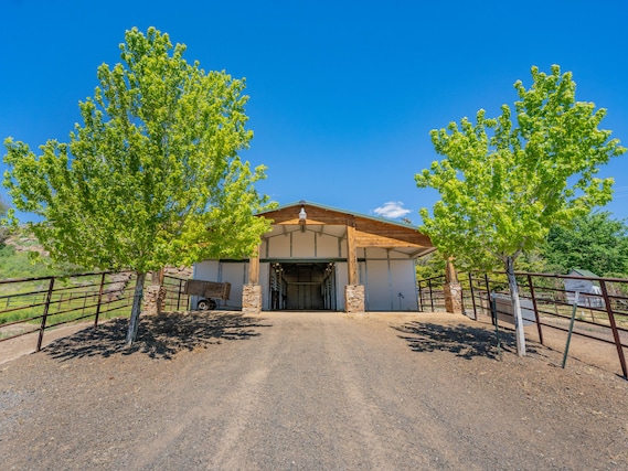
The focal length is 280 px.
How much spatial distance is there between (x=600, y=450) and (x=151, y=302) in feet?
41.6

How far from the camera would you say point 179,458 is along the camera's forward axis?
107 inches

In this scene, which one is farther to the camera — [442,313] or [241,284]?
[241,284]

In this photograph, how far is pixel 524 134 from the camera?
682cm

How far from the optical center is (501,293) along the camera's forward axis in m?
8.34

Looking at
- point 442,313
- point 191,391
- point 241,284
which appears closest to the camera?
point 191,391

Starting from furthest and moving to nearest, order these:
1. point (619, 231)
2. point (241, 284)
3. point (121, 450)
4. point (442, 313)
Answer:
point (619, 231) > point (241, 284) > point (442, 313) > point (121, 450)

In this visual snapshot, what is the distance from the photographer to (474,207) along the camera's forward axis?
20.3ft

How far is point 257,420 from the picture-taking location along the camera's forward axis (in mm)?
3439

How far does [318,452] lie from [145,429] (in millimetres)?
2061

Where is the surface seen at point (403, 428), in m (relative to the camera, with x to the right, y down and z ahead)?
(1.06, 2.32, 3.43)

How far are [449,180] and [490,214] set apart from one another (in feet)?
3.78

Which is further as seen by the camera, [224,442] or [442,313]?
[442,313]

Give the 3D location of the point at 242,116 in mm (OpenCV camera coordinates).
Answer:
(-2000, -3279, 7644)

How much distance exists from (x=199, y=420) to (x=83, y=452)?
1149mm

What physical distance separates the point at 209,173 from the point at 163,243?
82.6 inches

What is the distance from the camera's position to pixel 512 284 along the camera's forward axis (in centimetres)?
656

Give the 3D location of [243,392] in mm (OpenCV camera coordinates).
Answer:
(-1084, 2381, 4206)

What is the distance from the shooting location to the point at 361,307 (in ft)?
42.9

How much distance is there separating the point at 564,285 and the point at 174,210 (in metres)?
36.8

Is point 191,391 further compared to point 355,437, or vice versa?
point 191,391

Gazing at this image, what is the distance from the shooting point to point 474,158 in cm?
682

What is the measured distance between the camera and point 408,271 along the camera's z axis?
18717mm
